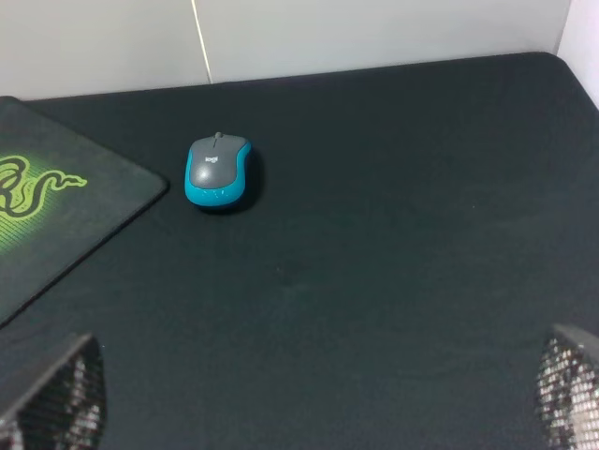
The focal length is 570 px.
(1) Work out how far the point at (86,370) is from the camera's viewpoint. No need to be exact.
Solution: 12 centimeters
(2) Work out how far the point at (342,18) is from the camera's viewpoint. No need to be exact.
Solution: 60 centimeters
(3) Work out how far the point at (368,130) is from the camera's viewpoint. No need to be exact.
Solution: 57 centimeters
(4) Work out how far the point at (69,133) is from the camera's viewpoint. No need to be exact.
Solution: 60 centimeters
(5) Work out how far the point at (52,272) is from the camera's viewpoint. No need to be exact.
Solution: 47 centimeters
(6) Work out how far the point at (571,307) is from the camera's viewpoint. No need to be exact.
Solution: 41 centimeters
